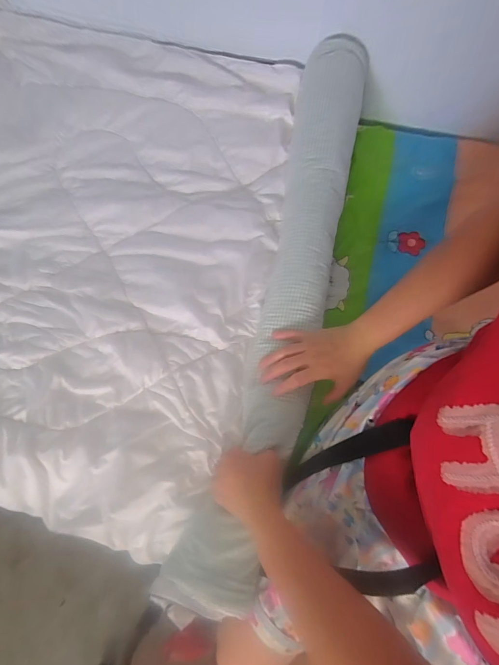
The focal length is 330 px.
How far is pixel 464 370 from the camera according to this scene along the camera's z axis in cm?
24.1

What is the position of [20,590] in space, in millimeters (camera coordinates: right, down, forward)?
(-696, 785, 875)

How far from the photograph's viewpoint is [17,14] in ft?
2.69

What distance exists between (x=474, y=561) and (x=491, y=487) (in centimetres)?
5.4

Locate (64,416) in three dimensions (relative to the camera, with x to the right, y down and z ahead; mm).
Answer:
(-318, 148, 540)

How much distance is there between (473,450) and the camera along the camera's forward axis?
22.7 centimetres

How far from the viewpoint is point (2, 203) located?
693 mm

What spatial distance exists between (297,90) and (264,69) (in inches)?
3.70

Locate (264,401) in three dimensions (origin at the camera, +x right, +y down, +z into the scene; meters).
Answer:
(0.021, 0.115, 0.516)

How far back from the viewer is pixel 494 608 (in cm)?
19.6

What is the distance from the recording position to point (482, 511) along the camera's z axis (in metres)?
0.22

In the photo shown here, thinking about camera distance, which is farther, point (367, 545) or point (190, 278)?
point (190, 278)

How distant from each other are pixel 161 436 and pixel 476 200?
2.472 ft

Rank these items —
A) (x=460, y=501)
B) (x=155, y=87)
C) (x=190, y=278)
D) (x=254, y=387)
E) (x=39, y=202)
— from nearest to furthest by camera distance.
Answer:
1. (x=460, y=501)
2. (x=254, y=387)
3. (x=190, y=278)
4. (x=39, y=202)
5. (x=155, y=87)

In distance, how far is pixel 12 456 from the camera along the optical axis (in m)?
0.49

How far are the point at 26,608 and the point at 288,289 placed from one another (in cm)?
118.2

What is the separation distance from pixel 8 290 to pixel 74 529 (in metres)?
0.46

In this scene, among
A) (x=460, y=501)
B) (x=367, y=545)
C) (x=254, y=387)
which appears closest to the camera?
(x=460, y=501)

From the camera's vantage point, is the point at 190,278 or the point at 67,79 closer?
the point at 190,278

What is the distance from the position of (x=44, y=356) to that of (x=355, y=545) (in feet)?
1.91

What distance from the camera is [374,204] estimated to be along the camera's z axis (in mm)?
744

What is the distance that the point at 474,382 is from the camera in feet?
0.76

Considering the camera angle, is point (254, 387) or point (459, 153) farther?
point (459, 153)
